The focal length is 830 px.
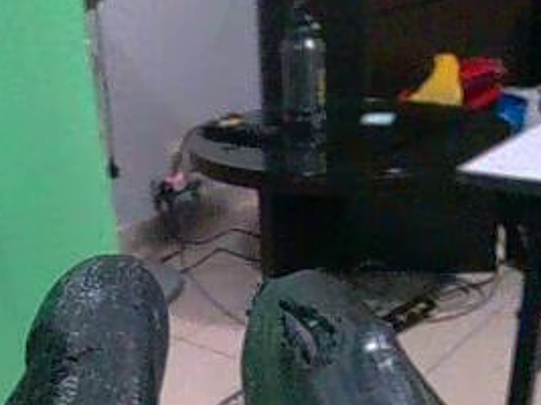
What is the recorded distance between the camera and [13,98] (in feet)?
1.430

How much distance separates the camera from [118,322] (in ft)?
0.253

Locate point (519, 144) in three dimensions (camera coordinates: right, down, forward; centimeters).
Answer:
(28.1, -6.5, 100.0)

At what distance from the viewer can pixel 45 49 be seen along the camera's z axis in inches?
17.64

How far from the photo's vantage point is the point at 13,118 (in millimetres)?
438

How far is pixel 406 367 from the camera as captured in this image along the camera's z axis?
74 millimetres

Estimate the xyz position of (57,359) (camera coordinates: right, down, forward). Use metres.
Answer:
(-0.019, 0.014, 0.070)

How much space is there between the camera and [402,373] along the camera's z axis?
7.2cm

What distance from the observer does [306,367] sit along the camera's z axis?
73mm

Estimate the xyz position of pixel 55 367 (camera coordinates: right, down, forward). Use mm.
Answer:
(-19, 14, 69)

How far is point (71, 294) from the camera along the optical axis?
0.082m

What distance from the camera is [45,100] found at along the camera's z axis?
0.453m
